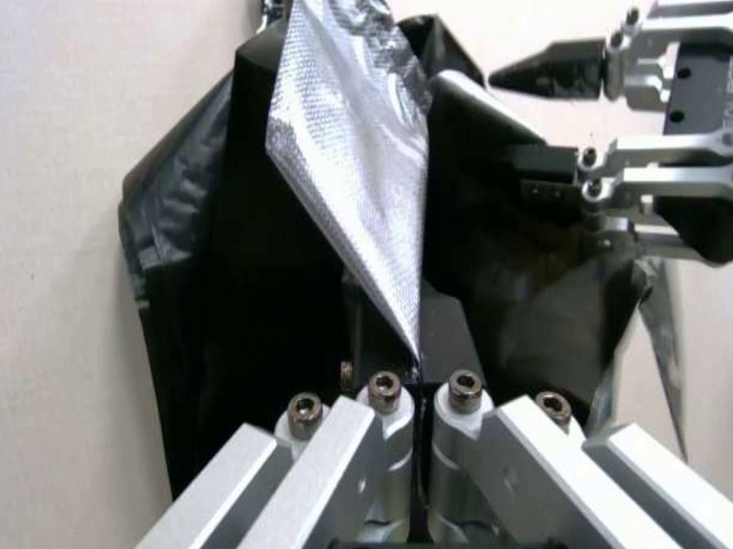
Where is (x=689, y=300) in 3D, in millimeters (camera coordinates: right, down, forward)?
(481, 29, 582)

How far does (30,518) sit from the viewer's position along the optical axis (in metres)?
0.24

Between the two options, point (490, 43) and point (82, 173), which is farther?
point (490, 43)

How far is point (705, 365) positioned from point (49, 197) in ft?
2.73

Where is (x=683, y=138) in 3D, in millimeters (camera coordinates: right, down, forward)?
(129, -42, 160)

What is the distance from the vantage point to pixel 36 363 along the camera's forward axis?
23.5 centimetres

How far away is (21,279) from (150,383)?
86mm

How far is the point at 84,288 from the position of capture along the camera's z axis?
0.799 feet

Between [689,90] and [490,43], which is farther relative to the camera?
[490,43]

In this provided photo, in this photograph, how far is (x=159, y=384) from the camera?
213mm

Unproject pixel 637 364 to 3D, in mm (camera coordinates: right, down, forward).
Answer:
(367, 91, 529)

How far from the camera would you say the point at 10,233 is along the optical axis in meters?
0.23

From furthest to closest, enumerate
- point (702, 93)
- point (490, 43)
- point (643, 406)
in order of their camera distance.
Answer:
point (643, 406) > point (490, 43) > point (702, 93)

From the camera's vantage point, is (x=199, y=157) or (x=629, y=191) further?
(x=199, y=157)

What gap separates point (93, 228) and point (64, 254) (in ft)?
0.07

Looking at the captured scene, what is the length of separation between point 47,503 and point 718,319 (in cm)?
85.6

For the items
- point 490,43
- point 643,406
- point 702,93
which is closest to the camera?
point 702,93

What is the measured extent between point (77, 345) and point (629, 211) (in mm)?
313

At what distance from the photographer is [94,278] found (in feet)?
0.81

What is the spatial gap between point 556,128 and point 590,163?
0.908 ft

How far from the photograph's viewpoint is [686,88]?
169 mm

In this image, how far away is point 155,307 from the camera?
0.21 m

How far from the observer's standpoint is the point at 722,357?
2.106 feet
